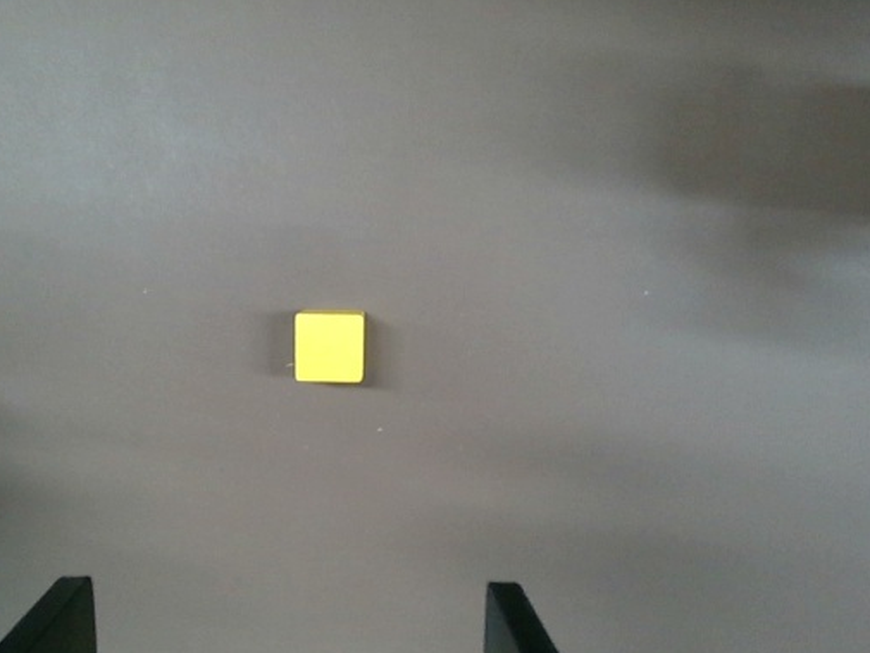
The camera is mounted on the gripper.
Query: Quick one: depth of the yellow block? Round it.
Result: 51cm
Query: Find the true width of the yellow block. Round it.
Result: 5cm
